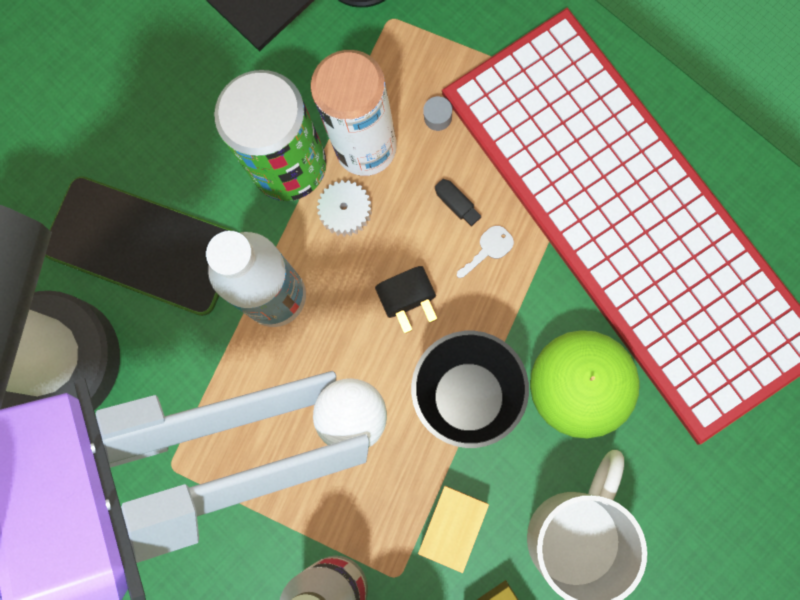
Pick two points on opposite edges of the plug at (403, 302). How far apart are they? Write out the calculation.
Actual size ≈ 4.3 cm
Opposite edges: (385, 311), (433, 289)
Apparent size = √((433 − 385)² + (311 − 289)²) = 53 px
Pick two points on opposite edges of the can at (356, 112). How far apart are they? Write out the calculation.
Actual size ≈ 5.1 cm
Opposite edges: (322, 119), (389, 106)
Apparent size = √((389 − 322)² + (119 − 106)²) = 68 px
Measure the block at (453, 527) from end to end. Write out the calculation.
Actual size ≈ 5.4 cm
Opposite edges: (440, 562), (467, 495)
Apparent size = √((467 − 440)² + (562 − 495)²) = 72 px
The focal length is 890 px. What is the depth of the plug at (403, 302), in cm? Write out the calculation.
Depth = focal length × actual size ÷ apparent size = 890 × 4.3 ÷ 53 = 72.2 cm
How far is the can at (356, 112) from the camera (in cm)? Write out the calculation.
Depth = focal length × actual size ÷ apparent size = 890 × 5.1 ÷ 68 = 66.8 cm
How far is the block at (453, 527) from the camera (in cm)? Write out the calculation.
Depth = focal length × actual size ÷ apparent size = 890 × 5.4 ÷ 72 = 66.8 cm
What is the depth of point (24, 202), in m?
0.78
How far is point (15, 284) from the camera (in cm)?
35.3
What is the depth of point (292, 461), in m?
0.44
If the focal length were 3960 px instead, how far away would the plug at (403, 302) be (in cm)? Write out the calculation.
Depth = focal length × actual size ÷ apparent size = 3960 × 4.3 ÷ 53 = 321.3 cm
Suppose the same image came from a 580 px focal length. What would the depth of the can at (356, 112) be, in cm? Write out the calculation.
Depth = focal length × actual size ÷ apparent size = 580 × 5.1 ÷ 68 = 43.5 cm
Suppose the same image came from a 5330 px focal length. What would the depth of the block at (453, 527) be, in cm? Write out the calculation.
Depth = focal length × actual size ÷ apparent size = 5330 × 5.4 ÷ 72 = 399.8 cm
